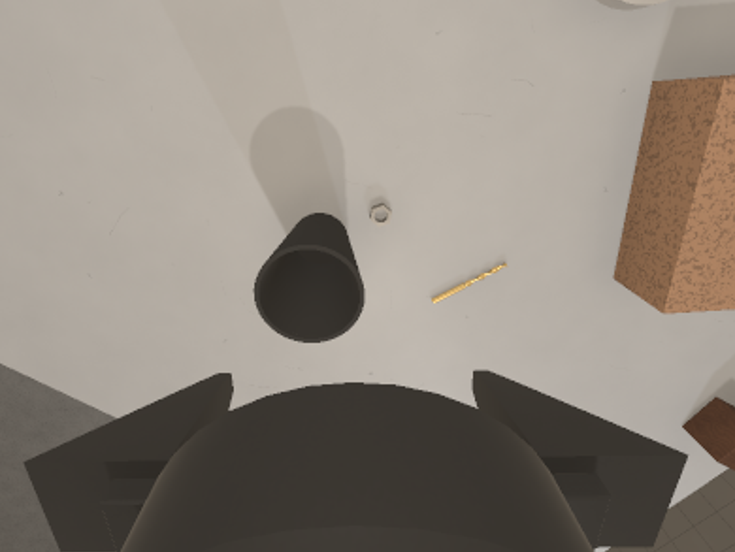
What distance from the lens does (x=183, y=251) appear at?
0.333 meters

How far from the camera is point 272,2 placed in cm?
26.0

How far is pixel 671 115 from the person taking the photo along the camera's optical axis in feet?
0.919

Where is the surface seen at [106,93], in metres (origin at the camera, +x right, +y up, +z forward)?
(-0.192, 0.134, 0.278)

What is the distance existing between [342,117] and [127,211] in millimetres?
191

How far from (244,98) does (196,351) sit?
0.766 feet

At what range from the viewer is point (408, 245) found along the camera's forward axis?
340mm

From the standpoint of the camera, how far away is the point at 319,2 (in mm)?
262

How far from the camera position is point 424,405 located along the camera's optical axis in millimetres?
64

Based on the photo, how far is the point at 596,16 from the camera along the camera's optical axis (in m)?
0.275

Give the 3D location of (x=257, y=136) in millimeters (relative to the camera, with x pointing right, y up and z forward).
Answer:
(-85, 107, 296)

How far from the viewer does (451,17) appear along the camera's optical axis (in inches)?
10.64
